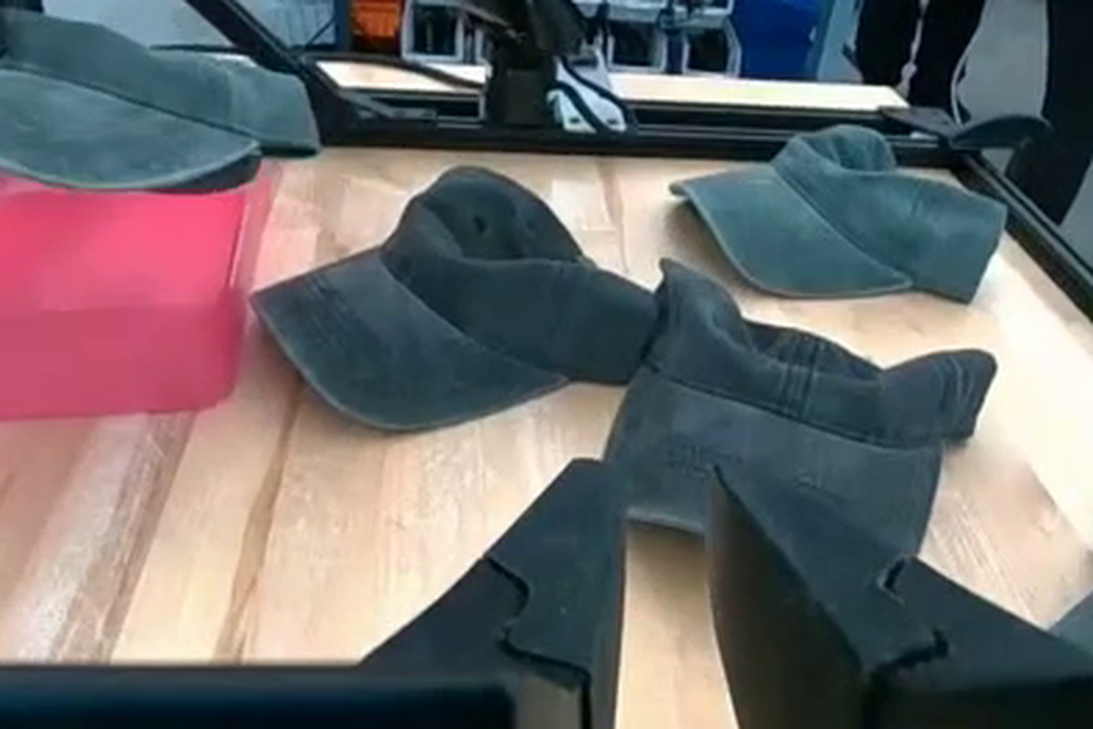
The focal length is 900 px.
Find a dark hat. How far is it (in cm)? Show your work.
Location: (758, 403)
Endpoints: (630, 383), (939, 474)
Size in pixels = sqrt((939 - 630)^2 + (474 - 383)^2) = 322 px
True size ≈ 15.3 cm
Distance from the camera = focal length * true size / size in pixels = 900 * 15.3 / 322 = 42.8 cm
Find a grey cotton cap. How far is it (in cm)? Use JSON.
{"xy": [92, 112], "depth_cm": 33.5}
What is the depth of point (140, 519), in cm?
38.5
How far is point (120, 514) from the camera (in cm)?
38.7
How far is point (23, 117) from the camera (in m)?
0.312
